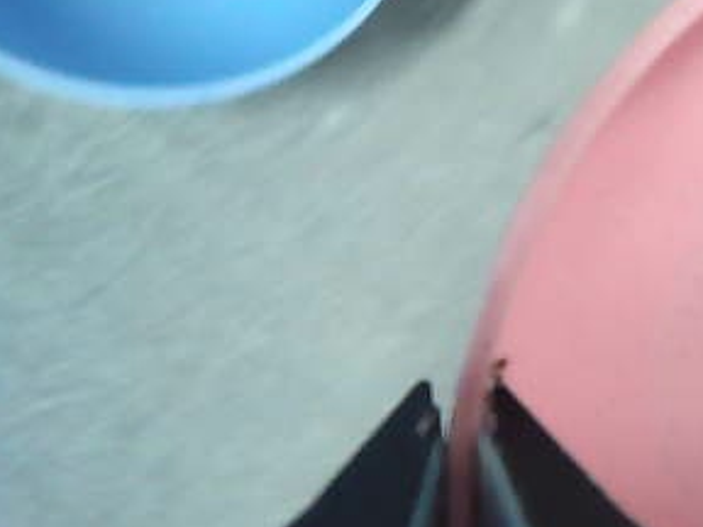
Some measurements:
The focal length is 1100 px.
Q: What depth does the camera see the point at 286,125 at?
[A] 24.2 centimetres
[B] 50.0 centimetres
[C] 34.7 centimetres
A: C
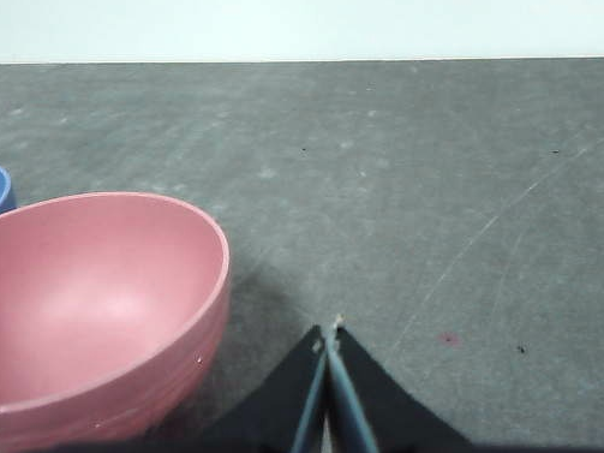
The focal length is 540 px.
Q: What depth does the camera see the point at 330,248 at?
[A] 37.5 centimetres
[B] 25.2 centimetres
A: A
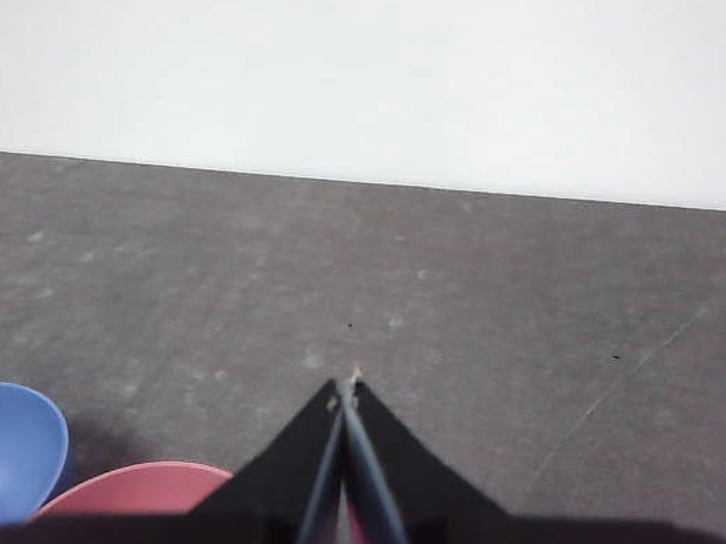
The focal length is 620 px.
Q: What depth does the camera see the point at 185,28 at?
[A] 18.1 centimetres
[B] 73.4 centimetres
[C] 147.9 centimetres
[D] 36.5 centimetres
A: B
